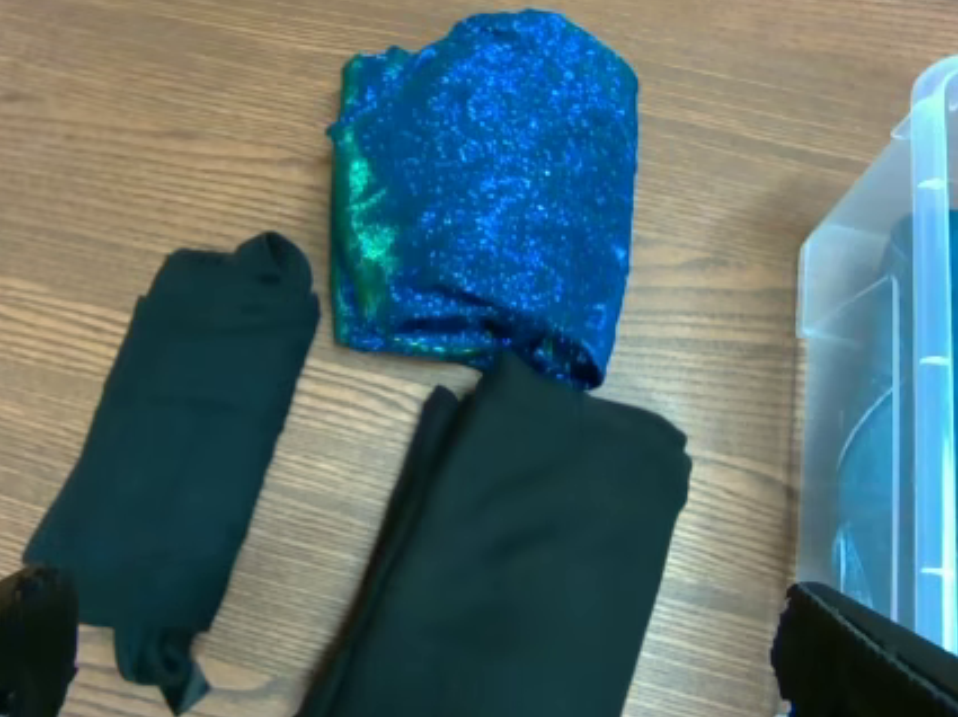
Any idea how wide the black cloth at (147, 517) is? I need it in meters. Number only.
0.089
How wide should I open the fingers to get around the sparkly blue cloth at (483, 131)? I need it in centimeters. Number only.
16.0
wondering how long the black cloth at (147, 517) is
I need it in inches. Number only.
7.4
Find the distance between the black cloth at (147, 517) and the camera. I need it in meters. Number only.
0.352
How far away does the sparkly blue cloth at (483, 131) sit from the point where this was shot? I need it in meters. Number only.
0.377
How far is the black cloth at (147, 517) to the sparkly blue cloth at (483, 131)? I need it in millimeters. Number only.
254
